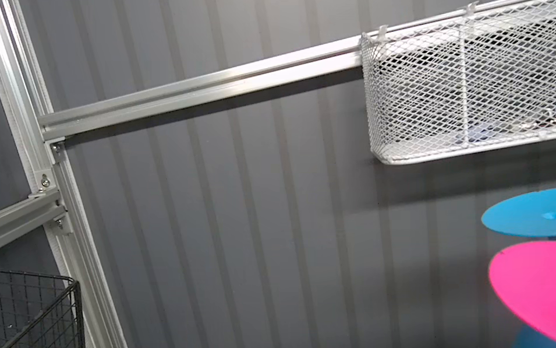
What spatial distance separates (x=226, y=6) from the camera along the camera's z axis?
489 mm

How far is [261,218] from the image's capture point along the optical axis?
21.20 inches

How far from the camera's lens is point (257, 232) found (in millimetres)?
543

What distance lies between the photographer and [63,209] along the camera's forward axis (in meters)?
0.512

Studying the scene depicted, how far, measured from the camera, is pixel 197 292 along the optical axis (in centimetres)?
56.5

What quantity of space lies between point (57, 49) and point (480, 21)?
49.8cm

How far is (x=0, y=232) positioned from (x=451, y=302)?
1.894 ft

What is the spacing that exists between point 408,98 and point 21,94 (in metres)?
0.463

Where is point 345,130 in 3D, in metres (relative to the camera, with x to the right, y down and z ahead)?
(0.080, -0.047, 0.511)

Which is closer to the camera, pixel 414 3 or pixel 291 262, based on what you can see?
pixel 414 3

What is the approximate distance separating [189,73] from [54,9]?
19.2 cm

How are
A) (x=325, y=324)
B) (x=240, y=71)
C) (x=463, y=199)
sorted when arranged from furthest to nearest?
(x=325, y=324) → (x=463, y=199) → (x=240, y=71)

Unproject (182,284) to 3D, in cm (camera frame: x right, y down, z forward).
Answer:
(-14.5, 15.6, 56.4)

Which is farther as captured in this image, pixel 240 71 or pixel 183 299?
pixel 183 299

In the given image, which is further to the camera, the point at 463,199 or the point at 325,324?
the point at 325,324

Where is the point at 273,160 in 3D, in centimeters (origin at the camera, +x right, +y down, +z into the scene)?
(-0.9, -1.5, 52.1)

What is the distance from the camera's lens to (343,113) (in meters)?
0.507

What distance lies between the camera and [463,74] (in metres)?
0.362

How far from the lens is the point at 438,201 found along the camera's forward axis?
1.719ft

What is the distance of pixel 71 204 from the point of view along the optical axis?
1.738ft

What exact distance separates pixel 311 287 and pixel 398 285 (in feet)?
0.380

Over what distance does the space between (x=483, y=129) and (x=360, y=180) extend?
0.159 metres

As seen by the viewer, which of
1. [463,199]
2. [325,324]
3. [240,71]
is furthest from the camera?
[325,324]
